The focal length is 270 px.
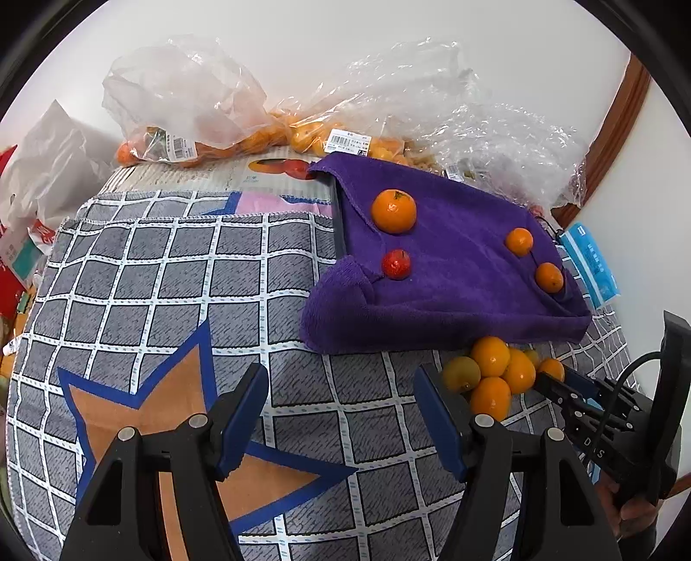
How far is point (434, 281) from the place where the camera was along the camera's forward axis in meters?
0.223

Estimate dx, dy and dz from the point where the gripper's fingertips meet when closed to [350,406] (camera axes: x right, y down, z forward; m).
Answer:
(0.006, 0.030, 0.022)

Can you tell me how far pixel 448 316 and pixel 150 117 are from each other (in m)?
0.277

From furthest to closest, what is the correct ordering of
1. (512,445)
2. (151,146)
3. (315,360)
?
1. (151,146)
2. (315,360)
3. (512,445)

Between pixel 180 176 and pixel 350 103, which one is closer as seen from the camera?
pixel 180 176

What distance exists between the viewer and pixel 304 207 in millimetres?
241

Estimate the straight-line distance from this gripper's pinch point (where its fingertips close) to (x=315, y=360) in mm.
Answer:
33

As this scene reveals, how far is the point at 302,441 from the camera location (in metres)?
0.131

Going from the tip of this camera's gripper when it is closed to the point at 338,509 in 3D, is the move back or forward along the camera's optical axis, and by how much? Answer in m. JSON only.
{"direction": "back", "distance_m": 0.021}

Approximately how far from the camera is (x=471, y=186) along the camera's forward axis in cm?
32.0

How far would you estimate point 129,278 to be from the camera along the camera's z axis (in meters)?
0.159

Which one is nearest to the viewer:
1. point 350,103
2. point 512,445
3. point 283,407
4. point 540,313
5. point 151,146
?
point 512,445

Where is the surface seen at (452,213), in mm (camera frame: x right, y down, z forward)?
(142, -110, 305)

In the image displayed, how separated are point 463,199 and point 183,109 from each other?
0.332 meters

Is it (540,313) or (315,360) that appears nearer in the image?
(315,360)

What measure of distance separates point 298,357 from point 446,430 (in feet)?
0.328

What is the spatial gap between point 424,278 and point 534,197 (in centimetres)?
30.5

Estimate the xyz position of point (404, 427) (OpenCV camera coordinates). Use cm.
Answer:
(4.0, 8.0, 14.9)

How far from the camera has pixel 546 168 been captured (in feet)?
0.905

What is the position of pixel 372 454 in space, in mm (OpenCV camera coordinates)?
(18, 89, 134)

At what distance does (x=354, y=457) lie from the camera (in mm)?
130

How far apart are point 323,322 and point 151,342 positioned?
0.115m

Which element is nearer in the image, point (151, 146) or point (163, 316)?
point (163, 316)

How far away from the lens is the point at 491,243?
28.6 centimetres

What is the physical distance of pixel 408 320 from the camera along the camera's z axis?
158 millimetres

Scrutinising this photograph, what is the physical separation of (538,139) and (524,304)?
0.239m

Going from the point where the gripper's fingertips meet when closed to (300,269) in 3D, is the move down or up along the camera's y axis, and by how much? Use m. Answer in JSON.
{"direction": "up", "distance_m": 0.057}
